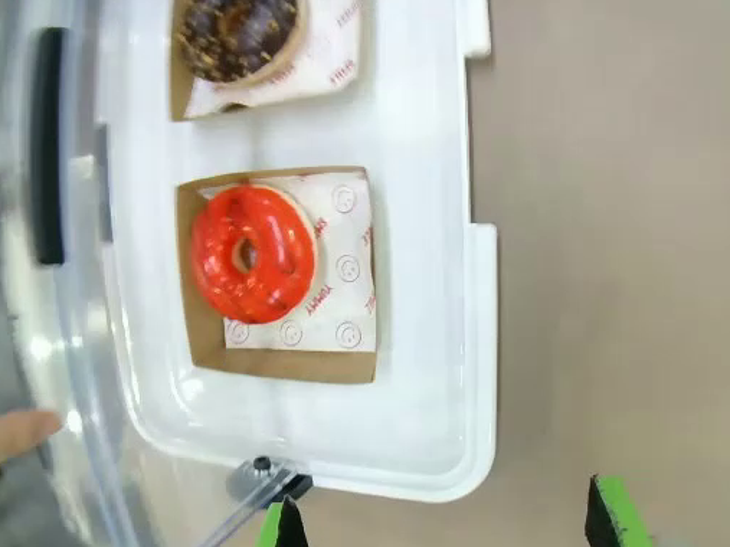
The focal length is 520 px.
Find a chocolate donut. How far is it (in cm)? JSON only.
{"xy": [233, 39], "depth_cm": 28.5}
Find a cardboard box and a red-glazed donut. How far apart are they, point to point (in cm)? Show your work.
Cardboard box: at (333, 367), depth: about 33.7 cm
Red-glazed donut: at (257, 220), depth: about 30.6 cm
Gap across the image: about 10.1 cm
Depth gap = 33.7 - 30.6 = 3.1 cm
Straight-line distance = sqrt(gap across the image^2 + depth gap^2) = sqrt(10.1^2 + 3.1^2) = 10.6 cm
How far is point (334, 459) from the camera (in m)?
0.365
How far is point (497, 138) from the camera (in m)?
0.289
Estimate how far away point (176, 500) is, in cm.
45.8
